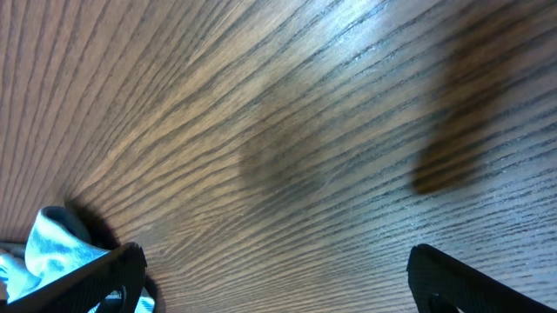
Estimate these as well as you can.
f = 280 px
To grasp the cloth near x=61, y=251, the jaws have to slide left.
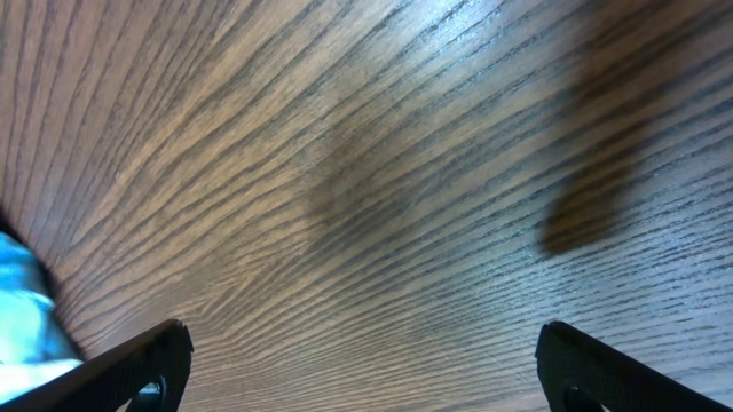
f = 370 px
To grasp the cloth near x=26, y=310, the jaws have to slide left.
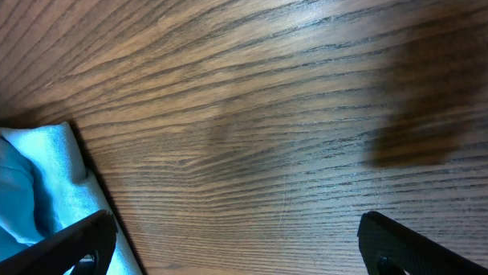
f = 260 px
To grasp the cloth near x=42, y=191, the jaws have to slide left.
